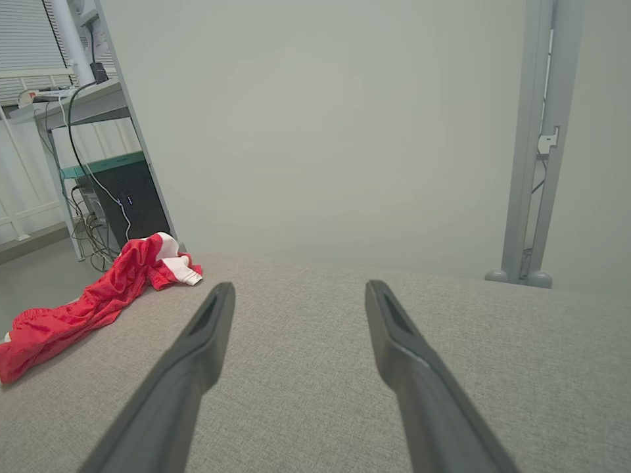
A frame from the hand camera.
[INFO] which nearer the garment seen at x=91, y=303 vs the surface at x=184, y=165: garment seen at x=91, y=303
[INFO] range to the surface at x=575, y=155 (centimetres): 54.4
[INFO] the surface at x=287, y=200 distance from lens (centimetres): 83.4
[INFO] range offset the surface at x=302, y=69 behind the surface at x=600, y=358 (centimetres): 42.1
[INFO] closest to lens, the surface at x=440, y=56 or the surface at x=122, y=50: surface at x=440, y=56
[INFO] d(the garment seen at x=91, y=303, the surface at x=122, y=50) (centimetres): 84.0
